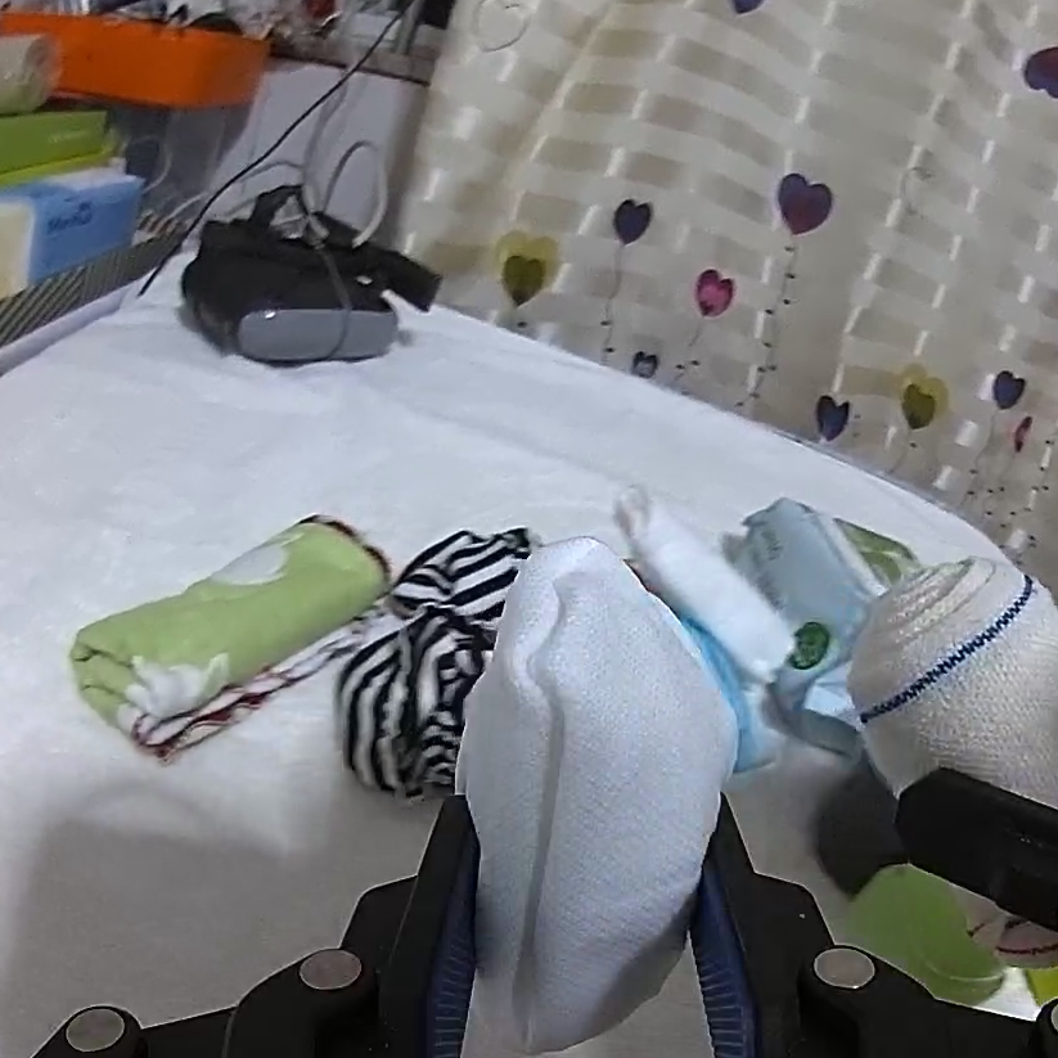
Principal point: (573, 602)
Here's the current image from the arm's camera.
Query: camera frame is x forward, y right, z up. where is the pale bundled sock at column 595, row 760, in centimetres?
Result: (9.5, 0.2, -1.8)
